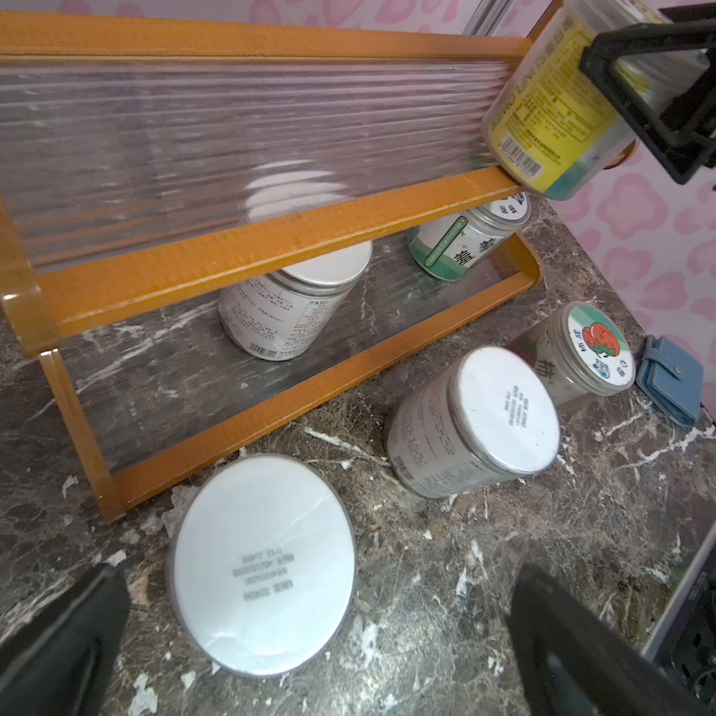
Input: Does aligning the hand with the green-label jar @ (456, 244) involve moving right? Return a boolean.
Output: True
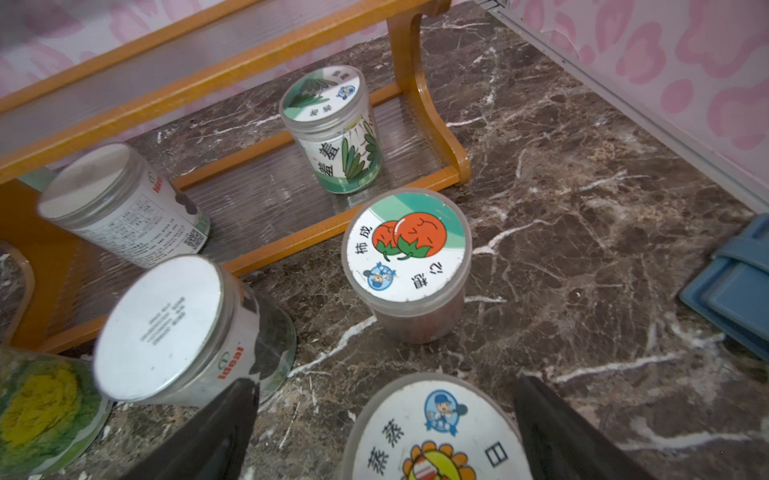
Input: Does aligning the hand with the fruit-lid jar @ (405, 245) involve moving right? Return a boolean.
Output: True
